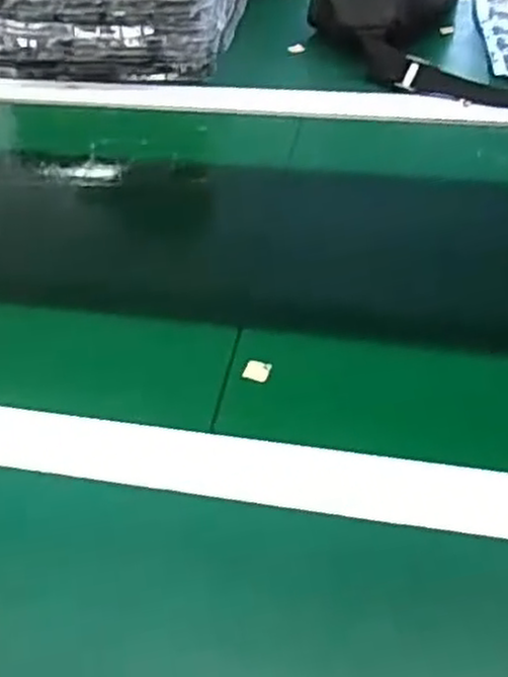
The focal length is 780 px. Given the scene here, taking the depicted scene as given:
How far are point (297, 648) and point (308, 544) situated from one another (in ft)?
0.189

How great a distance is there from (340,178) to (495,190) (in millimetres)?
179

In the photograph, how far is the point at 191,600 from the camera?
0.464 metres

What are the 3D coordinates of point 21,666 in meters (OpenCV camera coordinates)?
(-0.126, 0.177, 0.431)

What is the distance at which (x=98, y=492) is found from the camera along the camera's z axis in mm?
458

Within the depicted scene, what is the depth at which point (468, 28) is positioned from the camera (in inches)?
36.72

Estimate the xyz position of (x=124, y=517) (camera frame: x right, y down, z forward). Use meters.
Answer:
(-0.075, 0.104, 0.461)

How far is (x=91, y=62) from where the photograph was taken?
0.830 meters

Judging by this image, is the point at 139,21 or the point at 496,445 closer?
the point at 496,445

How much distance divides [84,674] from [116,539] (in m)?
0.073

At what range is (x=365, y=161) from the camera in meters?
0.843

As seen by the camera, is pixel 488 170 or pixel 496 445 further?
pixel 488 170

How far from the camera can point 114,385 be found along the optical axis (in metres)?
0.651

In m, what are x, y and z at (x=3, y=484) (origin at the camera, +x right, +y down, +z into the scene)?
(-0.145, 0.084, 0.455)

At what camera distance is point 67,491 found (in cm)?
45.4

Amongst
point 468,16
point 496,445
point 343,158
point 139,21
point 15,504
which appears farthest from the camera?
point 468,16

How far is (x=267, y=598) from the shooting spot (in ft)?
1.509

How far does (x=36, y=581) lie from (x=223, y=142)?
0.575 metres

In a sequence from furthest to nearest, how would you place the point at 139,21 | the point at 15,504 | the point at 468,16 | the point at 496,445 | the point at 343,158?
the point at 468,16
the point at 343,158
the point at 139,21
the point at 496,445
the point at 15,504

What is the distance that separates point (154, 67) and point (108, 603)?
0.574 metres

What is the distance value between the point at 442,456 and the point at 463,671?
15.7cm

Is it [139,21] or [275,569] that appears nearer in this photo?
[275,569]

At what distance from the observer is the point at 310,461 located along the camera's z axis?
1.571 feet
